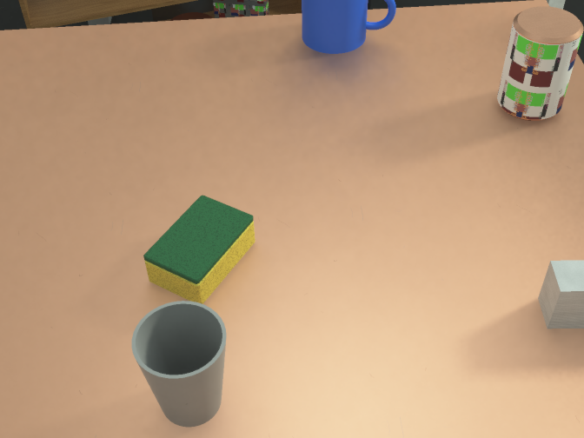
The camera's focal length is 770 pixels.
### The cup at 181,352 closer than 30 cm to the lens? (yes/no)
no

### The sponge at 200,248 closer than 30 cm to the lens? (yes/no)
no

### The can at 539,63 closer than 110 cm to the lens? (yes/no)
yes

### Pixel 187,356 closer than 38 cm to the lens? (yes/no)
no

